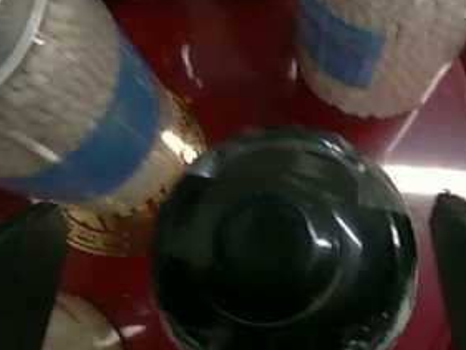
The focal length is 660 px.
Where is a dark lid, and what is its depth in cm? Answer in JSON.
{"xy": [286, 266], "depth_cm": 11.5}
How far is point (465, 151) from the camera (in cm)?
24.6
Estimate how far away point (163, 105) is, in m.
0.215
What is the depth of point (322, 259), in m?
0.115
